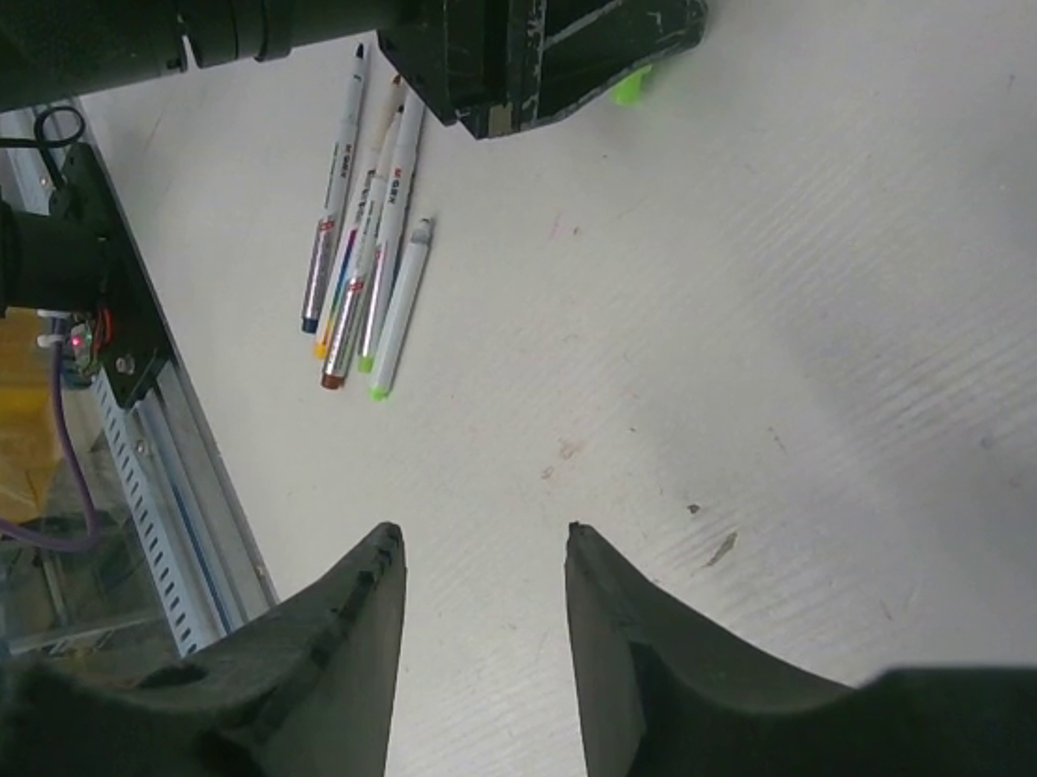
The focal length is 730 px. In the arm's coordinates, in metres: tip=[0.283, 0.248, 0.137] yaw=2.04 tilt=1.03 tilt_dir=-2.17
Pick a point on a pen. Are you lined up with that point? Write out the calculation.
Pen: pixel (422, 240)
Spot straight below the gripper: (711, 497)
Offset right in the picture ≈ -0.127 m
Offset up in the picture ≈ 0.103 m
Picture right, in the arm's axes = (cos(yaw), sin(yaw)) = (cos(2.04), sin(2.04)) = (-0.452, 0.892)
Picture up, in the arm's axes = (-sin(yaw), cos(yaw)) = (-0.892, -0.452)
Move = offset right * picture right + offset up * picture up = -0.127 * (-0.452, 0.892) + 0.103 * (-0.892, -0.452) = (-0.034, -0.160) m
New position = tip + move = (0.283, 0.248) + (-0.034, -0.160) = (0.249, 0.088) m
Distance to move = sqrt((-0.034)^2 + (-0.160)^2) = 0.164 m
Lined up (within 0.02 m)? 0.164 >= 0.02, so no
